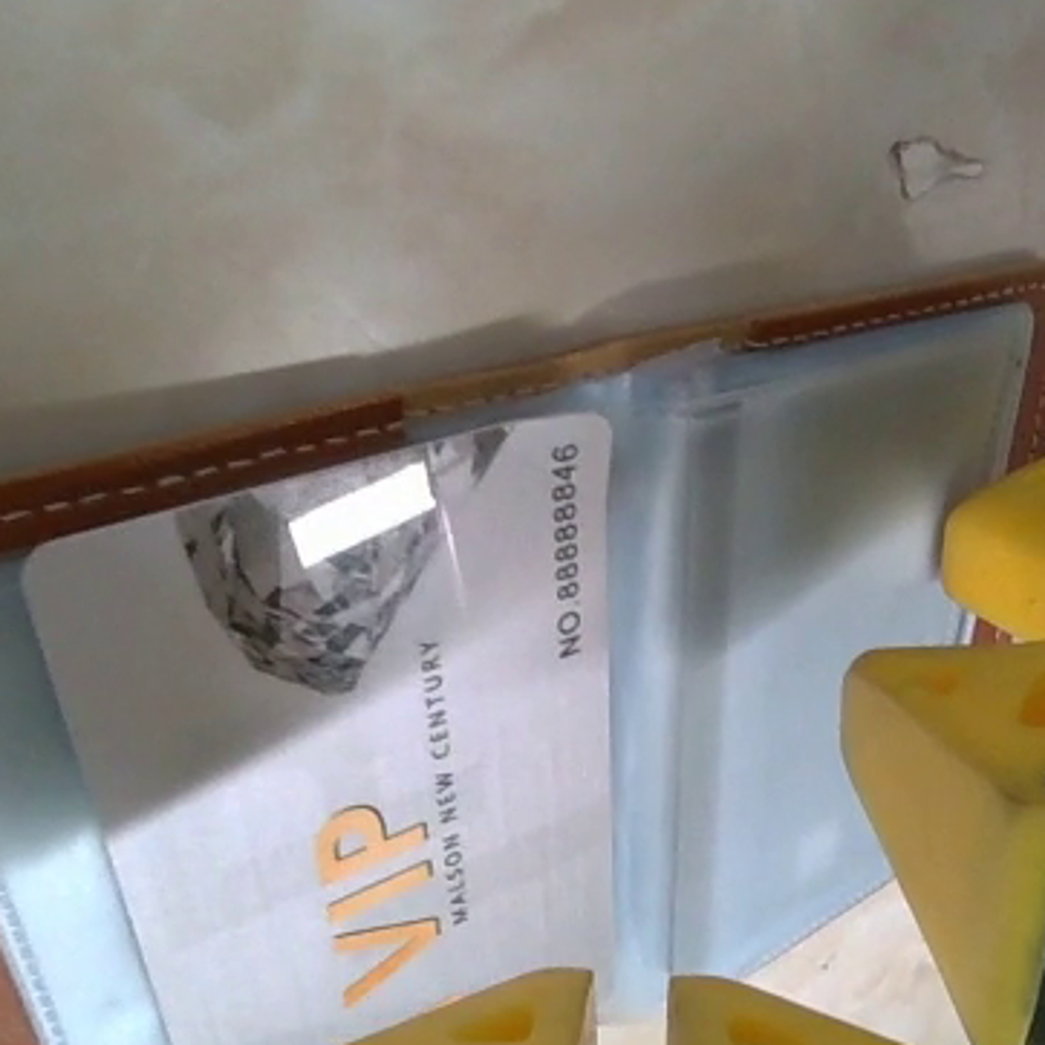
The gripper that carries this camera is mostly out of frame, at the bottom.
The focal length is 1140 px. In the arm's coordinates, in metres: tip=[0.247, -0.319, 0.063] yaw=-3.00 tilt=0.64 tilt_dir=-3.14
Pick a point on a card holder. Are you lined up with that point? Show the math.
Card holder: pixel (795, 451)
Going straight down, the gripper lands at: (420, 787)
Gap right in the picture: about 0.052 m
Gap up in the picture: about 0.025 m
Picture right, in the arm's axes = (cos(yaw), sin(yaw)) = (cos(-3.00), sin(-3.00)) = (-0.990, -0.141)
Picture up, in the arm's axes = (-sin(yaw), cos(yaw)) = (0.141, -0.990)
Move = gap right * picture right + gap up * picture up = 0.052 * (-0.990, -0.141) + 0.025 * (0.141, -0.990) = (-0.048, -0.032) m
Goal = tip + move = (0.247, -0.319) + (-0.048, -0.032) = (0.199, -0.351) m
Length of the move = sqrt((-0.048)^2 + (-0.032)^2) = 0.058 m
Lined up (within 0.02 m)? 0.058 >= 0.02, so no
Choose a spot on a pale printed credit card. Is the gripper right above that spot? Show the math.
Pale printed credit card: pixel (333, 682)
Going straight down, the gripper lands at: (420, 787)
Gap right in the picture: about -0.007 m
Gap up in the picture: about 0.016 m
Picture right, in the arm's axes = (cos(yaw), sin(yaw)) = (cos(-3.00), sin(-3.00)) = (-0.990, -0.141)
Picture up, in the arm's axes = (-sin(yaw), cos(yaw)) = (0.141, -0.990)
Move = gap right * picture right + gap up * picture up = -0.007 * (-0.990, -0.141) + 0.016 * (0.141, -0.990) = (0.009, -0.015) m
Goal = tip + move = (0.247, -0.319) + (0.009, -0.015) = (0.256, -0.334) m
Length of the move = sqrt(0.009^2 + (-0.015)^2) = 0.017 m
Lined up (within 0.02 m)? 0.017 < 0.02, so yes
